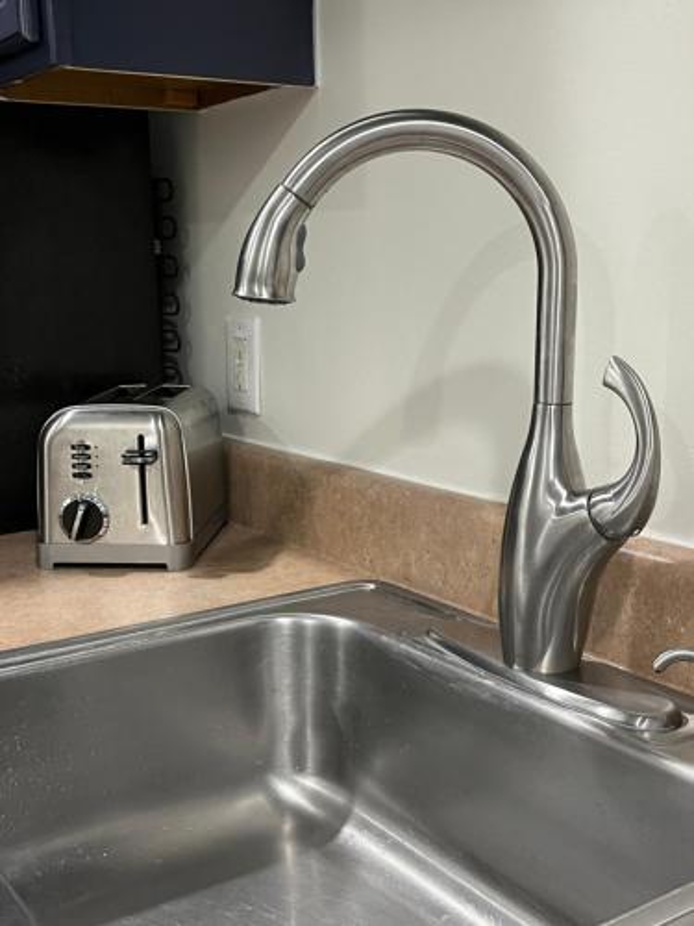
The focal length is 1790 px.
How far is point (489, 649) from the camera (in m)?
1.492
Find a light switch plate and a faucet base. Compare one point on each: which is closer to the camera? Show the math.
Light switch plate: at (243, 363), depth ≈ 193.8 cm
Faucet base: at (580, 693), depth ≈ 139.0 cm
Compare the depths: 139.0 < 193.8
Closer to the camera: faucet base
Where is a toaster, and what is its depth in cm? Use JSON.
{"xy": [132, 478], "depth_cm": 175.5}
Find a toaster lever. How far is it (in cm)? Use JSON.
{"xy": [141, 465], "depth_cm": 174.7}
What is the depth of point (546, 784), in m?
1.391
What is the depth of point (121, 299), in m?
2.006
